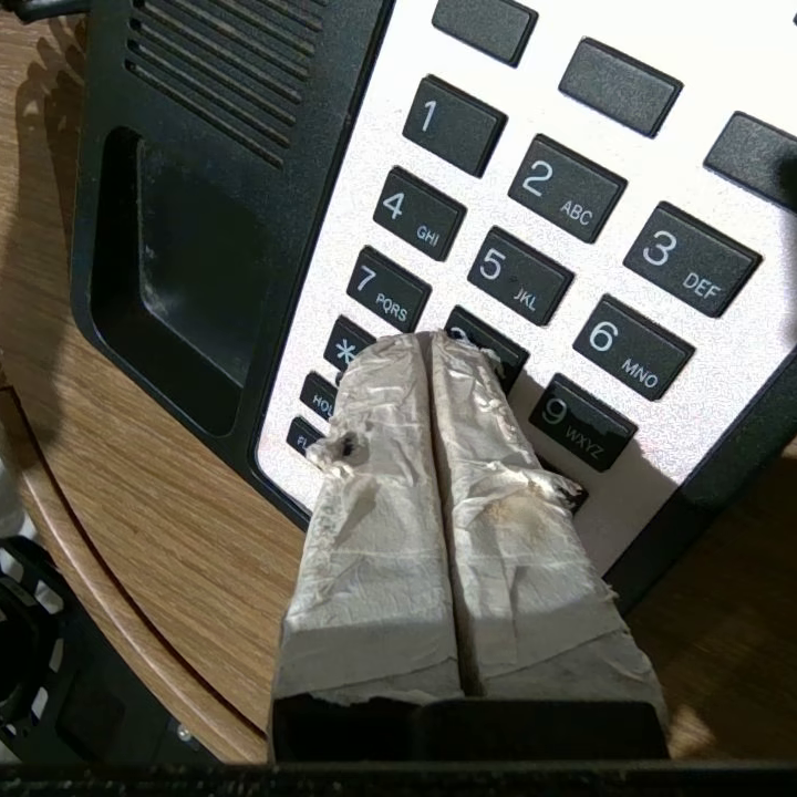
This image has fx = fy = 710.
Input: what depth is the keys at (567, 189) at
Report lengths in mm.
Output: 100 mm
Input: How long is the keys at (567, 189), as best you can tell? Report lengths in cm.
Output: 1.4 cm
